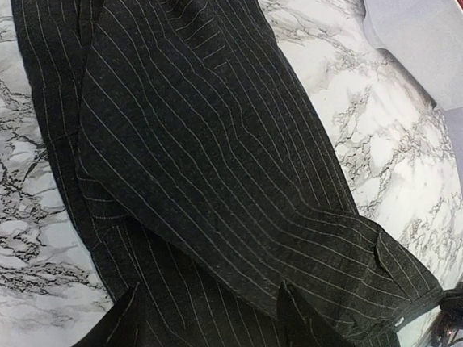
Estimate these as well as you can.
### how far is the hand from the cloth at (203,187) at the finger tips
Approx. 3.6 in.

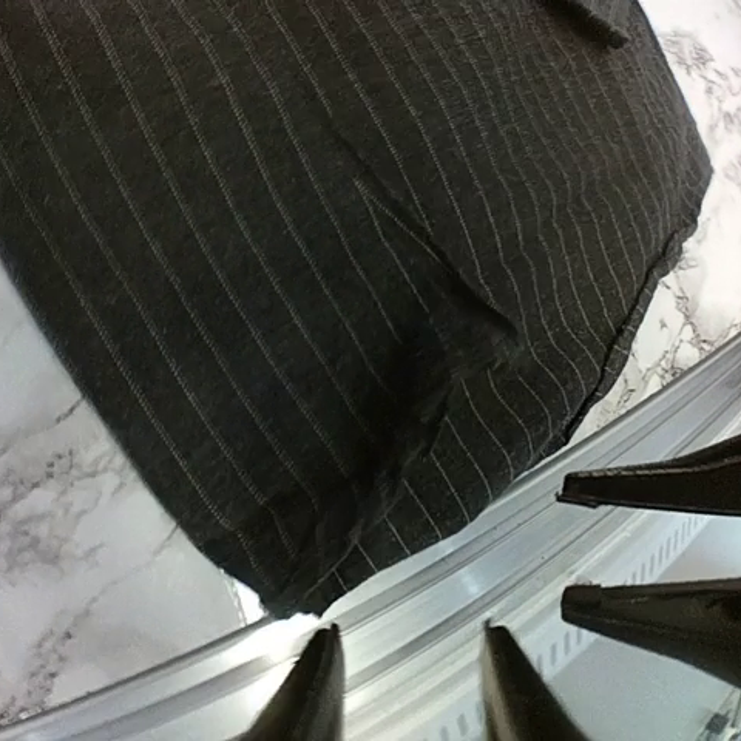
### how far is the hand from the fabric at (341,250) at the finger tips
Approx. 4.1 in.

